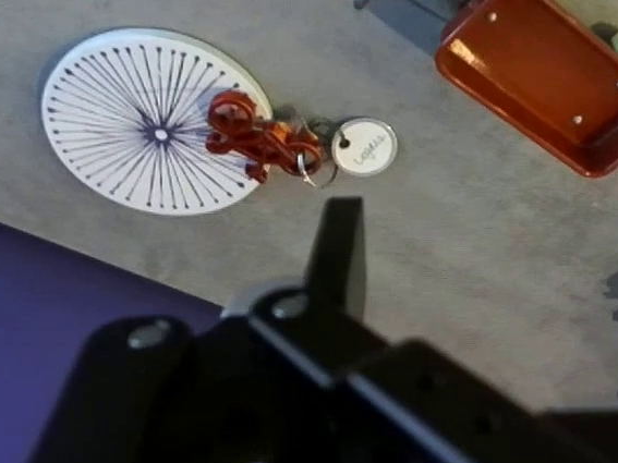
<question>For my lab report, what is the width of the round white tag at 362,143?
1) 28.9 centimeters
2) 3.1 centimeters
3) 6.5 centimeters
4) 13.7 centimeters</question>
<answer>2</answer>
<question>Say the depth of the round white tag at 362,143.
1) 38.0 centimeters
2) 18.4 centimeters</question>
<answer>1</answer>
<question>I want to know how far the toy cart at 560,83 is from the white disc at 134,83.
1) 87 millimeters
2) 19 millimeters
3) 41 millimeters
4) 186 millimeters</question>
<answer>4</answer>
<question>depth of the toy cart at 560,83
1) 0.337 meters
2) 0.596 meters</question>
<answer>1</answer>
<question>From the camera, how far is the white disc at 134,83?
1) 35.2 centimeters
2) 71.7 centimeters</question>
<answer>1</answer>
